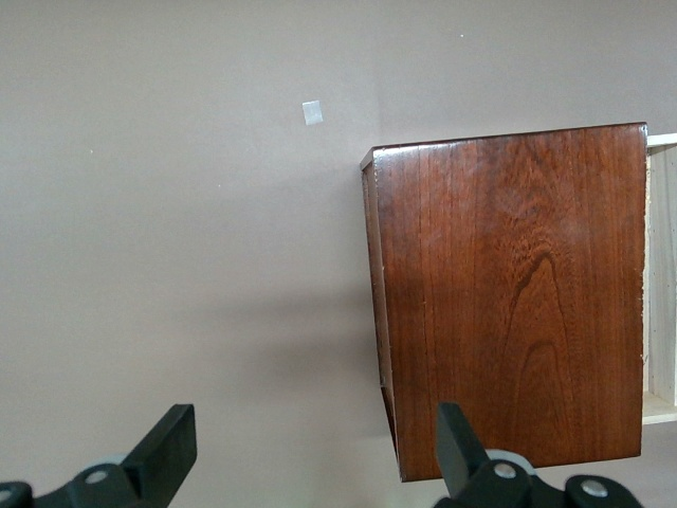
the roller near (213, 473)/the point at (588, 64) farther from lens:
no roller in this image
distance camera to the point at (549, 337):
406 millimeters
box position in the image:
(508, 296)
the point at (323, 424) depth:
638 millimeters
